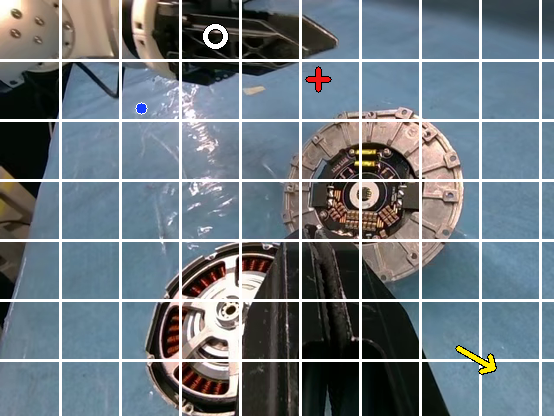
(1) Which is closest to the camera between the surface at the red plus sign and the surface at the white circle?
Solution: surface at the white circle
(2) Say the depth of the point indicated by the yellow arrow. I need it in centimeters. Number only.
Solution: 15
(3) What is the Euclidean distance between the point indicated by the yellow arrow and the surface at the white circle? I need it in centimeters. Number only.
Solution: 22
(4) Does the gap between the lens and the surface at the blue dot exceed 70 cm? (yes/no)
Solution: No.
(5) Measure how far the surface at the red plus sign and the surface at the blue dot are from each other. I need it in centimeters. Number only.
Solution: 26
